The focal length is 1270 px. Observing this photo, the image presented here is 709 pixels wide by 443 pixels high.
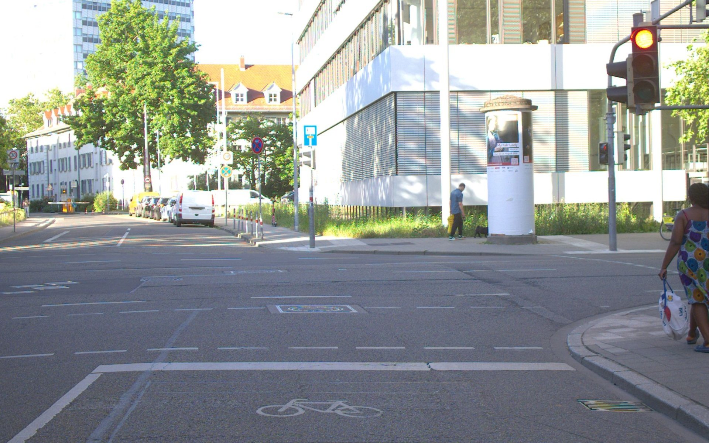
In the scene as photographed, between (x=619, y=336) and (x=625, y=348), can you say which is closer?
(x=625, y=348)

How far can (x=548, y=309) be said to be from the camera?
664 inches

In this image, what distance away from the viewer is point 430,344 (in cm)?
1317

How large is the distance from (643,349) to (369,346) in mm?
2746

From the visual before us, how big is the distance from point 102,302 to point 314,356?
7.09m

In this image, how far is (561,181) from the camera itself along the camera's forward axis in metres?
47.6

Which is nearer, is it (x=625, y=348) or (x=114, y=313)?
(x=625, y=348)

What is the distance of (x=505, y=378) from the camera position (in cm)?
1093

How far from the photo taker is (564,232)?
1572 inches

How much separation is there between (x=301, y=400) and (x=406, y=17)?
126 ft

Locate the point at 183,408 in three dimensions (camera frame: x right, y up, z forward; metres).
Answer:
(-1.22, -1.38, 9.18)

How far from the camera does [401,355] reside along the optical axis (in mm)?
12332

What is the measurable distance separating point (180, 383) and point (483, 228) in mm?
30186

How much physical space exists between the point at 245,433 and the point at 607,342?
606cm

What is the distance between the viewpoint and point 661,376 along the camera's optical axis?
1057cm

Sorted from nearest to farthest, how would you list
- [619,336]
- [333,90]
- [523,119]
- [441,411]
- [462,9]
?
[441,411] < [619,336] < [523,119] < [462,9] < [333,90]

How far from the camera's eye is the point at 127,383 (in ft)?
34.8

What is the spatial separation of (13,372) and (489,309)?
7240 mm

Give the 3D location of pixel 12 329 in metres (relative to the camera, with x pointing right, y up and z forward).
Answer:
(-4.12, -1.36, 15.34)

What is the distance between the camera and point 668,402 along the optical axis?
372 inches

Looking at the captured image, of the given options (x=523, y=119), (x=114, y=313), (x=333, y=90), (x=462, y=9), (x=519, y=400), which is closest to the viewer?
(x=519, y=400)

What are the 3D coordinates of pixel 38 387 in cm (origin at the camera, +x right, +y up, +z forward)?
(-258, -140, 1042)

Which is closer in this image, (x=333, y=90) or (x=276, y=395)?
(x=276, y=395)
